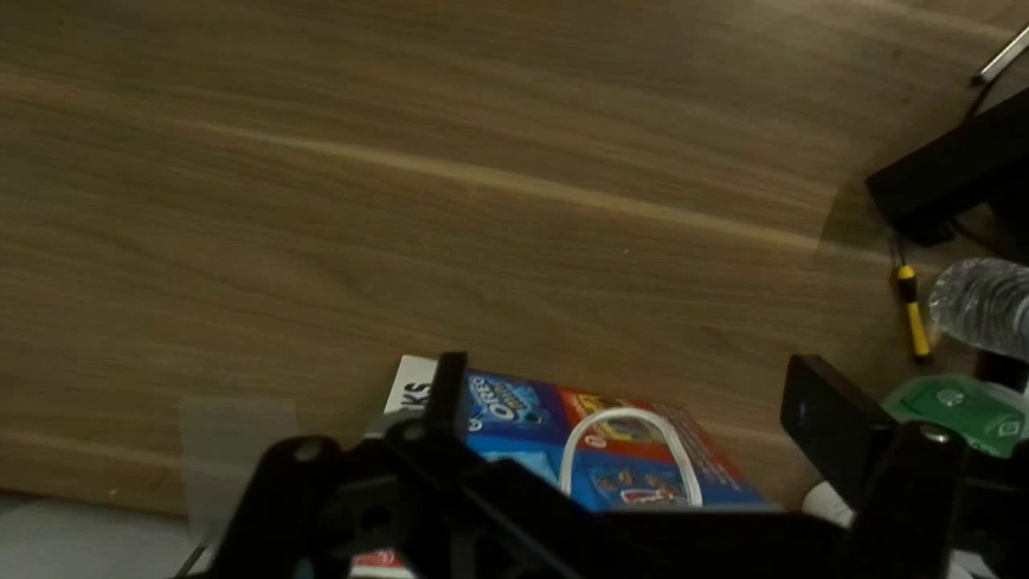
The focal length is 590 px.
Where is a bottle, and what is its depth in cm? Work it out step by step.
Position in the image: (977, 302)
Endpoints: (977, 258), (977, 347)
Size in the image = 347 - 258 = 89 px
Real size ~ 6.7 cm
Depth = focal length * real size / size in the image = 590 * 6.7 / 89 = 44.4 cm
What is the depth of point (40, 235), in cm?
43.7
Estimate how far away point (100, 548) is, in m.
0.47
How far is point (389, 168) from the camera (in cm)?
43.1
